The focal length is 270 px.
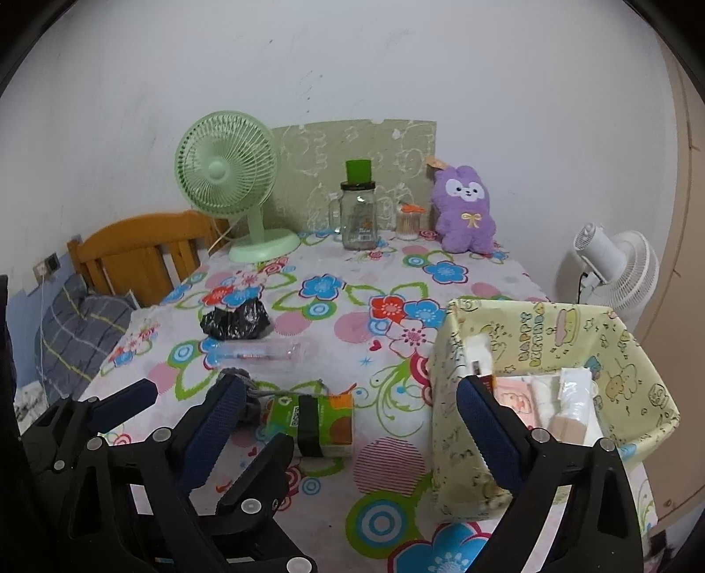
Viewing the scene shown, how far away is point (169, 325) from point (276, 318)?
0.632 feet

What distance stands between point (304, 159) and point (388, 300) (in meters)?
0.437

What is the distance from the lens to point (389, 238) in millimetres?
619

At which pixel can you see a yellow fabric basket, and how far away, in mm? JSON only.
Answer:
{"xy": [551, 326], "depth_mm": 203}

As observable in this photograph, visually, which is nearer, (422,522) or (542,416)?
(422,522)

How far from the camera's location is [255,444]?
0.213 m

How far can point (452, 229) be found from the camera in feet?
1.707

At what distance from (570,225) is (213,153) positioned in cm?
93.0

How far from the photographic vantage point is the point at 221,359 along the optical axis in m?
0.295

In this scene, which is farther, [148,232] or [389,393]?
[148,232]

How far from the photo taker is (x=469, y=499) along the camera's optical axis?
10.6 centimetres

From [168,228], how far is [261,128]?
50.2cm

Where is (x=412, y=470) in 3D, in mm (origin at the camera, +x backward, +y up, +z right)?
(-187, -137, 51)

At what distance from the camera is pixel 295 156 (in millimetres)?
595

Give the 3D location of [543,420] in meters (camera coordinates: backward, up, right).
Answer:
(-0.175, -0.103, 0.168)

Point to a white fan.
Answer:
(617, 269)

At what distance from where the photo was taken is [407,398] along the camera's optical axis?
0.824ft

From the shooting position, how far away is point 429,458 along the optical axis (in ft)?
0.642

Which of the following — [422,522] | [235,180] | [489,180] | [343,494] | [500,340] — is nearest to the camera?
[422,522]
